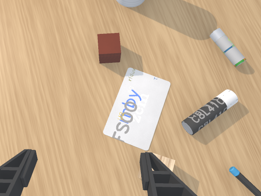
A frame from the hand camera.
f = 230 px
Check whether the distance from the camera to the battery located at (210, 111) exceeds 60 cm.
nope
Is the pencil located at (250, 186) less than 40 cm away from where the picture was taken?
yep
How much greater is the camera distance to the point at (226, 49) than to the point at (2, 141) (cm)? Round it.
Estimated 4 cm.
